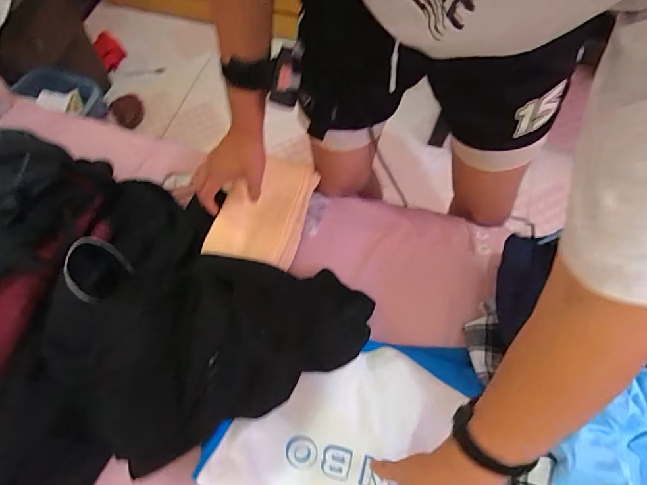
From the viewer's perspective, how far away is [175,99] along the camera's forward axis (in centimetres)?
143.4

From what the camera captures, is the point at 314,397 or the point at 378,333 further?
the point at 378,333

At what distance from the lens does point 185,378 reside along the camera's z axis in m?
0.51

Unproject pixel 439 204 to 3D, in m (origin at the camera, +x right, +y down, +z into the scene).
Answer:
(0.357, -0.112, 1.293)

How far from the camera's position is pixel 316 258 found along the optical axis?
66.4cm

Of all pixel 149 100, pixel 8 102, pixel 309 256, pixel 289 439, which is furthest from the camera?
pixel 149 100

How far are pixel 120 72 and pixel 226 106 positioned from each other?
0.40m

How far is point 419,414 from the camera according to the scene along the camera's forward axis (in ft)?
1.75

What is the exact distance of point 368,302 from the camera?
24.63 inches

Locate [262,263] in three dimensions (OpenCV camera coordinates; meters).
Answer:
(-0.095, 0.034, 0.620)

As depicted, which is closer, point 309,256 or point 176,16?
point 309,256

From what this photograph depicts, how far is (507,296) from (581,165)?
36.1 cm

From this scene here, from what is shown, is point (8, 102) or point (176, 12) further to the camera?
point (176, 12)

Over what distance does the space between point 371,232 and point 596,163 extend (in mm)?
483

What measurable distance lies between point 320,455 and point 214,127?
1.17 meters

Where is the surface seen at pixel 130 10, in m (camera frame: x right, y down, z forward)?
(-0.704, -0.841, 1.475)

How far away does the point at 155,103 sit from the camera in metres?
1.41

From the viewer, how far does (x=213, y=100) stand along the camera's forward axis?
143.0 centimetres

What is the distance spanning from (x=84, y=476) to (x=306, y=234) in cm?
47.0

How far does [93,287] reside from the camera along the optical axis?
523 millimetres

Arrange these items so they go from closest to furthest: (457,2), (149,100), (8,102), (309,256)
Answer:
1. (457,2)
2. (309,256)
3. (8,102)
4. (149,100)

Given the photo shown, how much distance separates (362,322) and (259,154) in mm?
285

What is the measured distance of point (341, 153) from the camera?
2.302 feet
